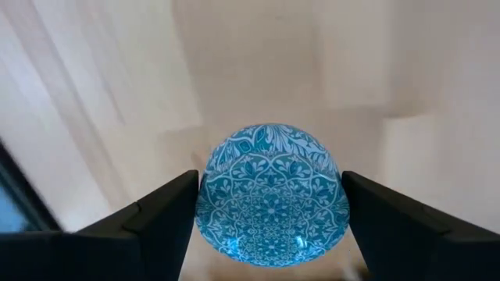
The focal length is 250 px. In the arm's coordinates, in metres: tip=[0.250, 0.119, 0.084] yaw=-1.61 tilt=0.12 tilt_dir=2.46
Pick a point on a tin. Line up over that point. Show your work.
Tin: at (271, 196)
Where the gripper would land: (273, 182)
Error right in the picture ≈ -0.001 m
Error up in the picture ≈ 0.005 m (as if seen from straight overhead; perspective puts the point's pixel below the landing spot)
Picture right, in the arm's axes = (cos(yaw), sin(yaw)) = (cos(-1.61), sin(-1.61)) = (-0.039, -0.999)
Picture up, in the arm's axes = (-sin(yaw), cos(yaw)) = (0.999, -0.039)
Move = error right · picture right + error up · picture up = -0.001 · (-0.039, -0.999) + 0.005 · (0.999, -0.039) = (0.005, 0.001) m
Target = tip + move = (0.250, 0.119) + (0.005, 0.001) = (0.255, 0.120) m
Distance to move = √(0.005² + 0.001²) = 0.005 m
Lined up already (within 0.02 m)? 0.005 < 0.02, so yes
